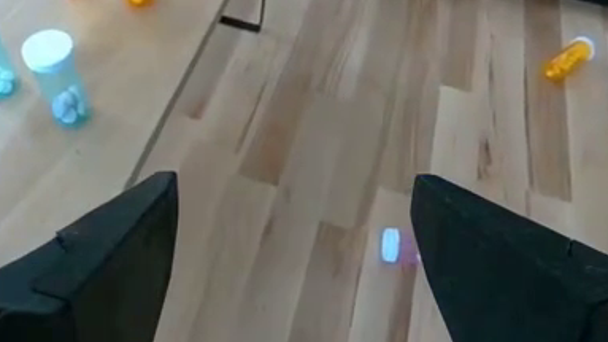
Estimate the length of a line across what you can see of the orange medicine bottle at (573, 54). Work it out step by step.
Physical size ≈ 6.8 cm
Opposite edges: (545, 75), (593, 41)
Apparent size = sqrt((593 - 545)^2 + (75 - 41)^2) = 59 px
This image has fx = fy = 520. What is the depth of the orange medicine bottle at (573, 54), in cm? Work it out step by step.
Distance from the camera = focal length * physical size / apparent size = 520 * 6.8 / 59 = 59.9 cm
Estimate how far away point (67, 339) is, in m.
0.054
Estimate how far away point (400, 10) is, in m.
0.616
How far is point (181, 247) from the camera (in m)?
0.428
